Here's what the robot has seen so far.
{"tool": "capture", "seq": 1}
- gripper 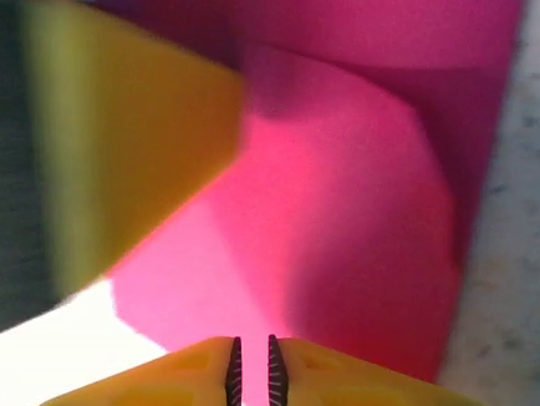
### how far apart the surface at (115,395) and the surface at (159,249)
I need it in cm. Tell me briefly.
6.4 centimeters or so.

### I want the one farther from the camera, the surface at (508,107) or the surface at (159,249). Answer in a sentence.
That would be the surface at (159,249).

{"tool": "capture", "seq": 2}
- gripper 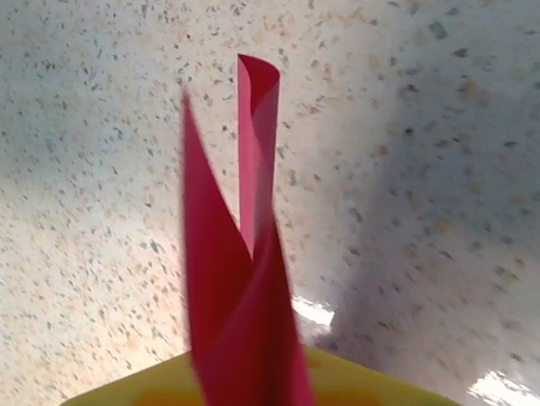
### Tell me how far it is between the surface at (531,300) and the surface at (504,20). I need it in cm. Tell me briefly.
Just about 6.5 centimeters.

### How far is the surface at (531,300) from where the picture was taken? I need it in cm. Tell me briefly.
Somewhere near 11.8 centimeters.

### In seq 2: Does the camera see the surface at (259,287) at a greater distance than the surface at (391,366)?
no

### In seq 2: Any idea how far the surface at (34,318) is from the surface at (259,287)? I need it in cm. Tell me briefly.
20.8 centimeters or so.

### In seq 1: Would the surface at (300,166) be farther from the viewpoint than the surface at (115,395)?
yes

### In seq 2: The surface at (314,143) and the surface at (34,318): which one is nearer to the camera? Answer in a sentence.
Pretty sure it's the surface at (314,143).

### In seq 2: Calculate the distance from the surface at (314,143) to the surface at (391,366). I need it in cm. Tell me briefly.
Straight line: 6.7 centimeters.

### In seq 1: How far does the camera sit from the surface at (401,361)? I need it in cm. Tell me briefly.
9.2 centimeters from the camera.

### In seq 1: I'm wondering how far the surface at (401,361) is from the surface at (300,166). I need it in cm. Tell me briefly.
Best guess: 4.0 centimeters.

